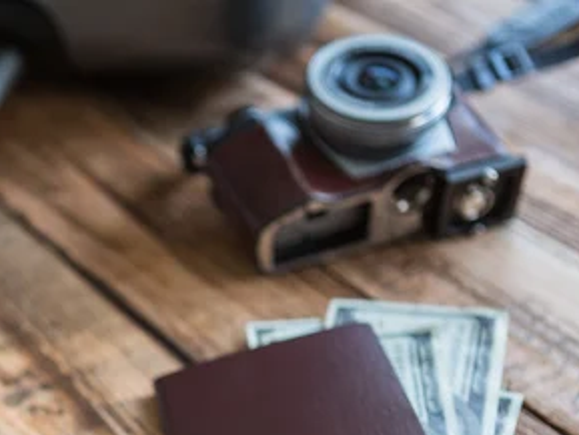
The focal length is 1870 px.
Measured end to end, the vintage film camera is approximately 13 cm.
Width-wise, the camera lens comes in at 6 cm.
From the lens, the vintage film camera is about 76 cm away.
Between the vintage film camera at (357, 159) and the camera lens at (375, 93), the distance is 3 cm.
